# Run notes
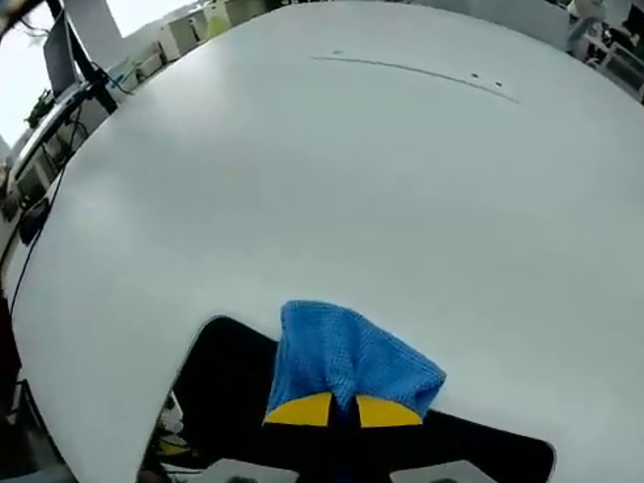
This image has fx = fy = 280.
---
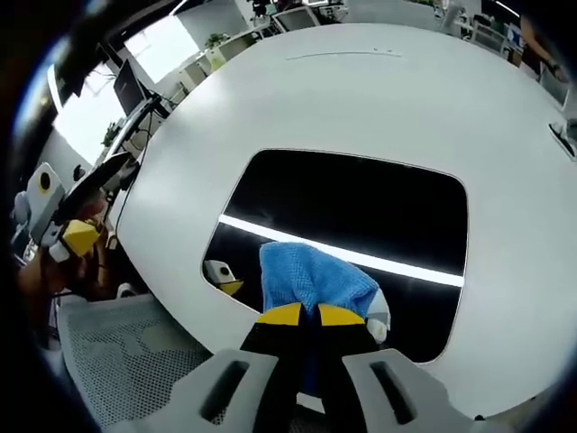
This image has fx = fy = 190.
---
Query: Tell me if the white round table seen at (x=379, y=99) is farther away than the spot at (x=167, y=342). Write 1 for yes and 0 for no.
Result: 1
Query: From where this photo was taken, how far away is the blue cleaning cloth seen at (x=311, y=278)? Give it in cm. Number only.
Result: 11
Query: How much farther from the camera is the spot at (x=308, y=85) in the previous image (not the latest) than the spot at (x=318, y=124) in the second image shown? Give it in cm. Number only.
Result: 9
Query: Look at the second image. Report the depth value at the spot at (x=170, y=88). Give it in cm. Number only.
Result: 293
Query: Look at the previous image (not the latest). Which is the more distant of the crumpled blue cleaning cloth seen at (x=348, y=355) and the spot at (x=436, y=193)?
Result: spot at (x=436, y=193)
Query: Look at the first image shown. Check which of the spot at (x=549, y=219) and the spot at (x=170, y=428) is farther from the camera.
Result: spot at (x=549, y=219)
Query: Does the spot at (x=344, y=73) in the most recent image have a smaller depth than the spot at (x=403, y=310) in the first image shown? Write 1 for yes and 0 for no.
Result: 0
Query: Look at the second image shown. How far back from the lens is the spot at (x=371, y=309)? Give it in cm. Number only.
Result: 11
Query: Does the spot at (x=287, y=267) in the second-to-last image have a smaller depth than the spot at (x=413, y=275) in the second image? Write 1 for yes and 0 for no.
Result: 0
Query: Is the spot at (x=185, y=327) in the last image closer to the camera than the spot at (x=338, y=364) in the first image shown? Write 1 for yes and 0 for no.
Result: 0
